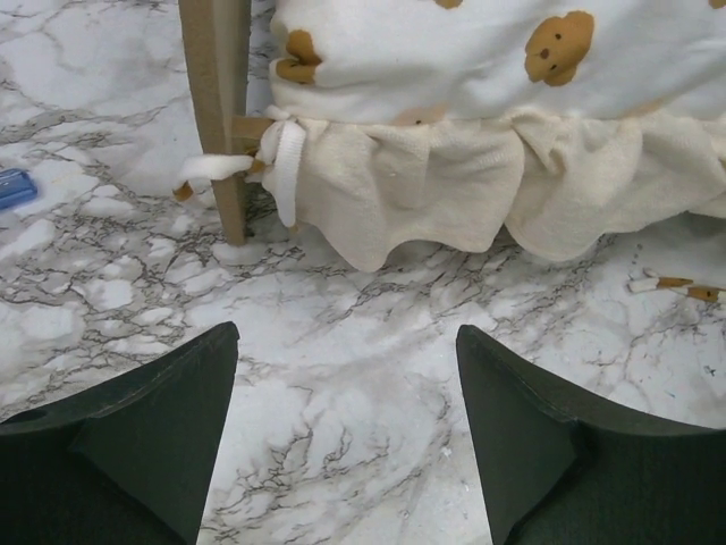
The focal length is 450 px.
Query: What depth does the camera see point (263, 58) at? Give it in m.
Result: 0.395 m.
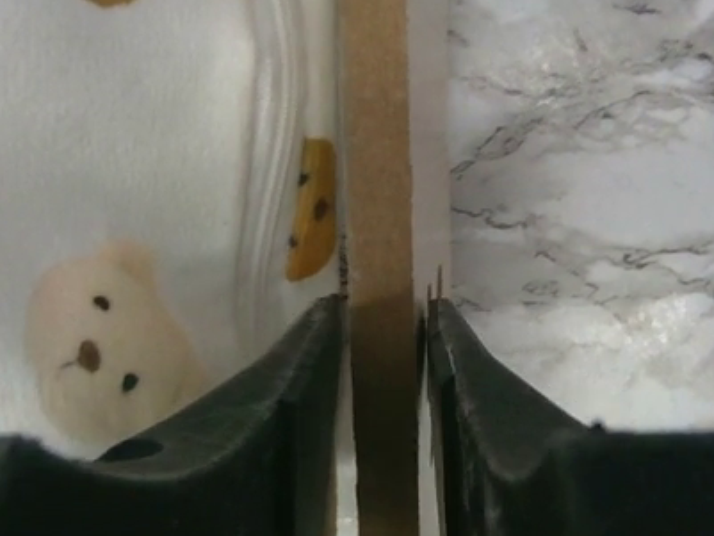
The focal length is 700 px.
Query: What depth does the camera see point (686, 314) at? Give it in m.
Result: 0.261 m.
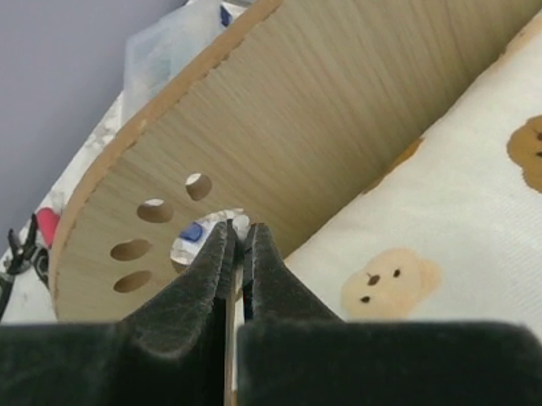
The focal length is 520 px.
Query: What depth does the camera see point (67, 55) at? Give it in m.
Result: 0.642 m.
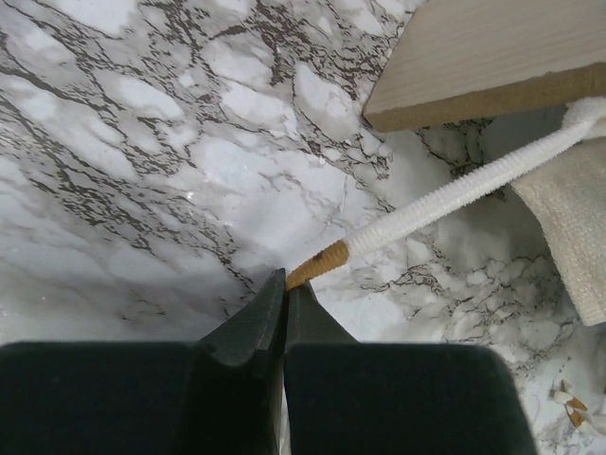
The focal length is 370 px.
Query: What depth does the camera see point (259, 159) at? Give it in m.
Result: 0.145 m.
